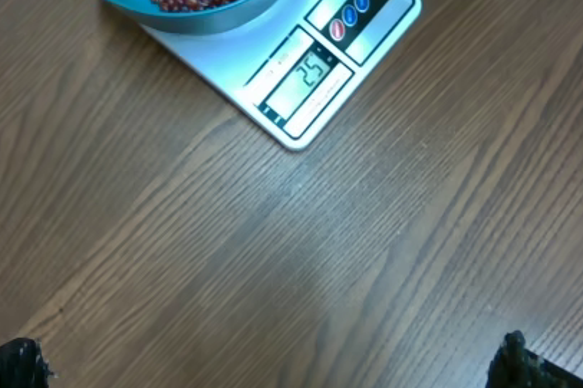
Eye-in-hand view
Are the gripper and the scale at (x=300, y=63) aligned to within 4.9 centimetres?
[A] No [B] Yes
[B] Yes
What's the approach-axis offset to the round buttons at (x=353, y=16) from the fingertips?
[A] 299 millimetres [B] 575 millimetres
[A] 299 millimetres
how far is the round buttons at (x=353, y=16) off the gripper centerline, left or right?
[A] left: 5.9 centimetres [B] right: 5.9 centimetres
[B] right: 5.9 centimetres
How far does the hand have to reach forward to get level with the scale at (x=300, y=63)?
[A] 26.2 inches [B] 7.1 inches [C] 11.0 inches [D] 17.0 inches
[C] 11.0 inches
